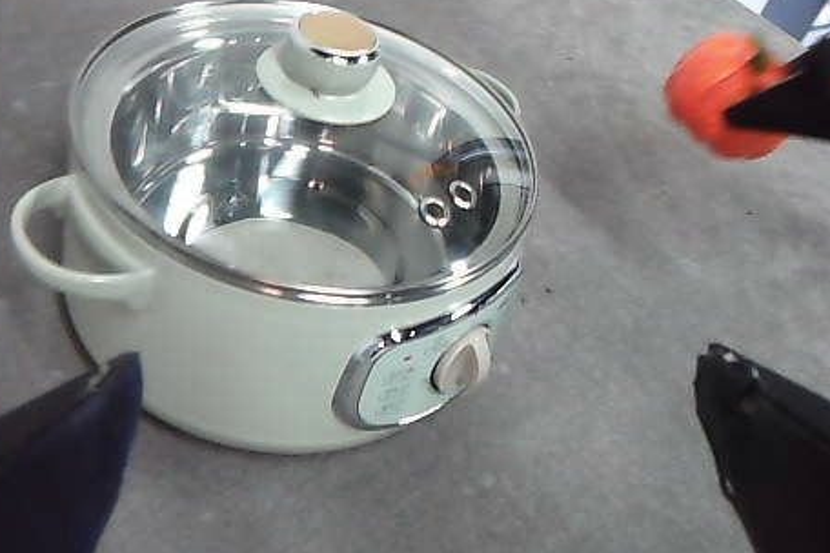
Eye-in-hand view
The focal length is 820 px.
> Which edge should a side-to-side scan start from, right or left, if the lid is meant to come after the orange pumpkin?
right
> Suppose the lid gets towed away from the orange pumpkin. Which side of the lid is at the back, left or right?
right
